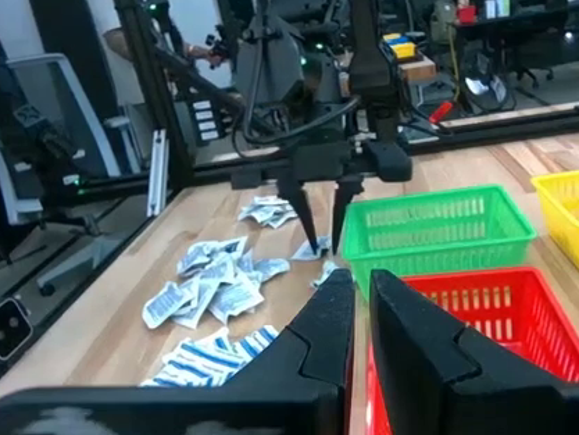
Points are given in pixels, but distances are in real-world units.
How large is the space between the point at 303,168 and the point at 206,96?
0.396 meters

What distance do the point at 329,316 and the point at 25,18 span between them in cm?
381.8

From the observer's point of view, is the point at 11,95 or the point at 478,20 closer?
the point at 11,95

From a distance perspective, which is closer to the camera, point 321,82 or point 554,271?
point 554,271

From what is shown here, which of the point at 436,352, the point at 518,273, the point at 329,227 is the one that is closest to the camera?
the point at 436,352

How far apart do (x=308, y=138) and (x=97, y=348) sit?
26.7cm

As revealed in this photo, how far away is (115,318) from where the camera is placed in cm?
45.6

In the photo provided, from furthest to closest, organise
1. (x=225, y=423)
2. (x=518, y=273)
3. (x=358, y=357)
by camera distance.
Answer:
(x=358, y=357) → (x=518, y=273) → (x=225, y=423)

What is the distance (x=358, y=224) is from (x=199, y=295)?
0.558 ft

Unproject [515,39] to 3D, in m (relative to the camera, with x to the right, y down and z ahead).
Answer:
(2.010, -1.581, 3.829)

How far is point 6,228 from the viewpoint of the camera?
9.299 ft

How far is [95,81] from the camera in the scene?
2852mm

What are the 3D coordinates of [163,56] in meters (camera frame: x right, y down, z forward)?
(-0.195, -0.251, 0.718)

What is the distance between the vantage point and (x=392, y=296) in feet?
0.287

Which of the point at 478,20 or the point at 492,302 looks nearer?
the point at 492,302

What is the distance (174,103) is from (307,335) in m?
0.747

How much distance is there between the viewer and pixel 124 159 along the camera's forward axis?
2.114 meters

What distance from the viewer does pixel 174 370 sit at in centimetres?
34.4

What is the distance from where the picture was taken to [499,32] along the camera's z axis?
337.5cm

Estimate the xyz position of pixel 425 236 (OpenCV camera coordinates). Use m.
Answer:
(0.139, 0.020, 0.449)

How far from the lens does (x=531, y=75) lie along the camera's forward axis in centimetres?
403.9

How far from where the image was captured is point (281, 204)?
62.7 centimetres

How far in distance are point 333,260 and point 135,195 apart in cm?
49.7
